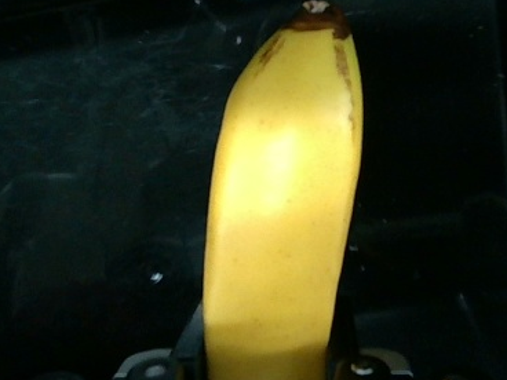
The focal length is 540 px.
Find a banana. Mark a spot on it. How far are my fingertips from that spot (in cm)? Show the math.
Where the fingertips would meet: pixel (273, 327), depth ≈ 16.4 cm
Banana: pixel (290, 143), depth ≈ 11.6 cm
Ahead = object depth − fingertip depth = 11.6 − 16.4 = -4.8 cm
Right of the fingertips ≈ 0.7 cm
Down from the fingertips ≈ -5.8 cm
Distance = √(ahead² + right² + down²) = √((-4.8)² + 0.7² + (-5.8)²) = 7.6 cm
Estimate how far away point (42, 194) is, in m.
0.208
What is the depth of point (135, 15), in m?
0.188
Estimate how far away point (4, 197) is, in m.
0.208
